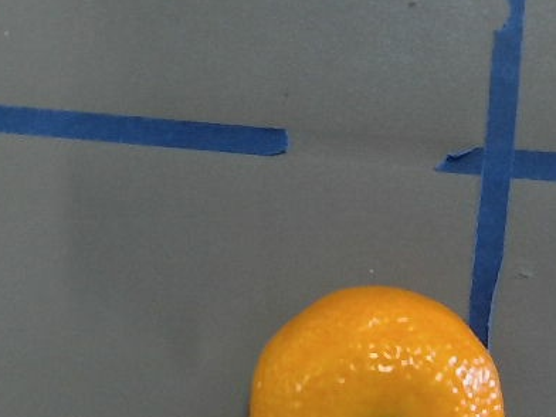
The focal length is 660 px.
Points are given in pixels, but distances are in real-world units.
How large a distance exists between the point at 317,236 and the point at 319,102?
47 mm

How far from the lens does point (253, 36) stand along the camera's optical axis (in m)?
0.231

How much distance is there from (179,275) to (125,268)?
1.9 cm

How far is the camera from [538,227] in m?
0.218

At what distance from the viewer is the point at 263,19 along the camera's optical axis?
23.1 centimetres

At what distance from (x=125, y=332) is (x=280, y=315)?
0.054 meters

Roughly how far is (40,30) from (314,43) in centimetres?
9.9

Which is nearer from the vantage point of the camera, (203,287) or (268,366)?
(268,366)

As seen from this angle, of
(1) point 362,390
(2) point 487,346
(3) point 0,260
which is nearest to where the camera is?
(1) point 362,390

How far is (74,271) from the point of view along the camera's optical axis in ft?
0.775

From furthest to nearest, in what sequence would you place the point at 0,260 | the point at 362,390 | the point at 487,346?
the point at 0,260 > the point at 487,346 > the point at 362,390

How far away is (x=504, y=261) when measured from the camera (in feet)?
0.718

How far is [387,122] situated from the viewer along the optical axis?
225 millimetres

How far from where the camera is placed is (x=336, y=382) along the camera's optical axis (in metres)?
0.169

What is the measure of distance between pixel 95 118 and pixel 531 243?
0.517ft

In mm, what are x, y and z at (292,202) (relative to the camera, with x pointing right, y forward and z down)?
(5, 228, -2)

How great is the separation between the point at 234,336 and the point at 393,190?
7.5 centimetres

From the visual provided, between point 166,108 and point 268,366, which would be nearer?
point 268,366

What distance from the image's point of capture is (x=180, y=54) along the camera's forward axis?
23.4 cm

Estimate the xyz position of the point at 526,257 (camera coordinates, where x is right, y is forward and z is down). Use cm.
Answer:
(8.4, 21.8, 1.7)

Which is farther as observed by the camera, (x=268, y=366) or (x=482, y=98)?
(x=482, y=98)

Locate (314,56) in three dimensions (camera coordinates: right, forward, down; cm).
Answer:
(1.3, 22.9, -5.3)

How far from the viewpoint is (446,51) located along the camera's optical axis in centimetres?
22.3
